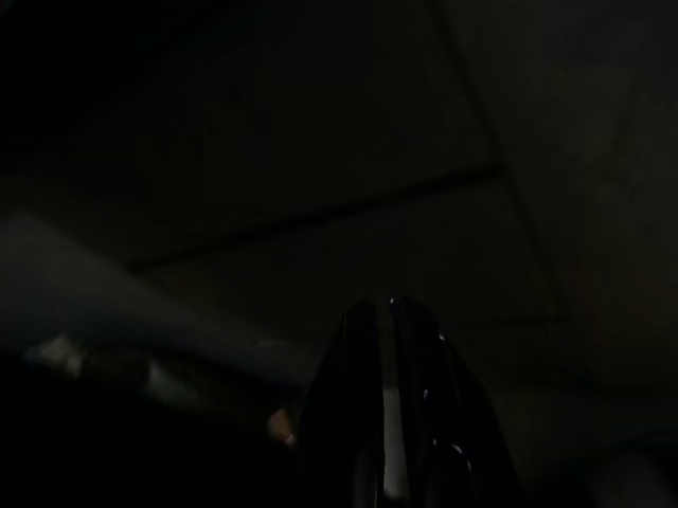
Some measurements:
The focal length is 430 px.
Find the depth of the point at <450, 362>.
80mm
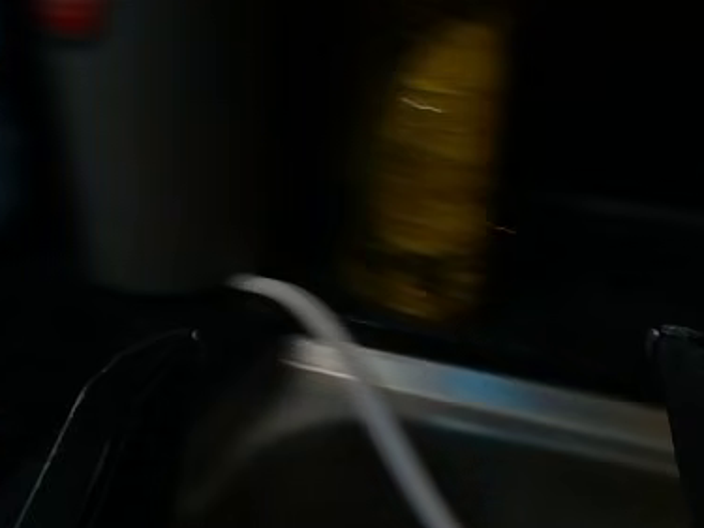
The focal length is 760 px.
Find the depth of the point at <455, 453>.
396mm
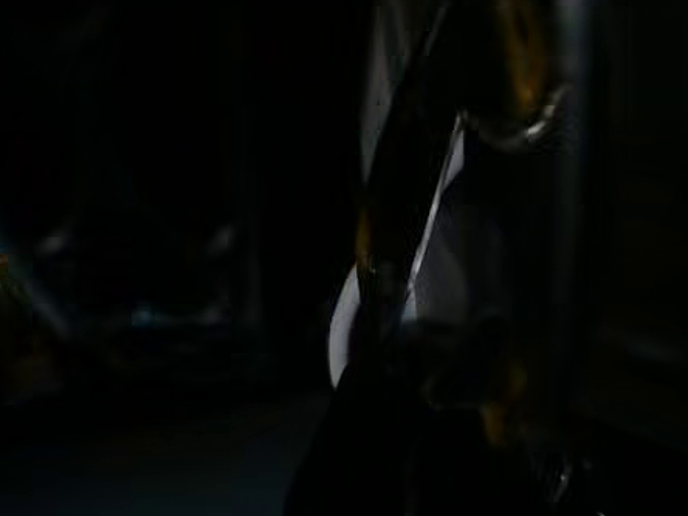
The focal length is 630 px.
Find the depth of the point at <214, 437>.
301mm
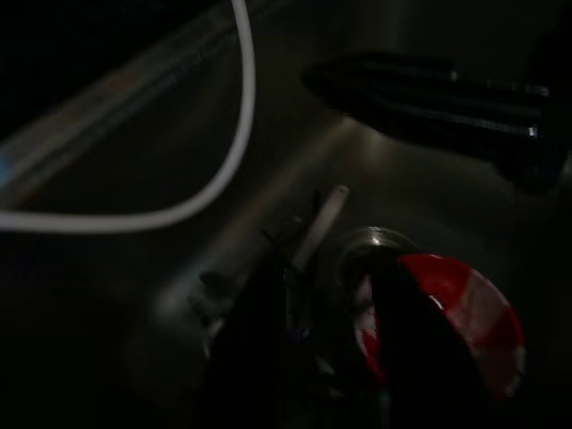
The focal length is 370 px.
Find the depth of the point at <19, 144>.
207mm
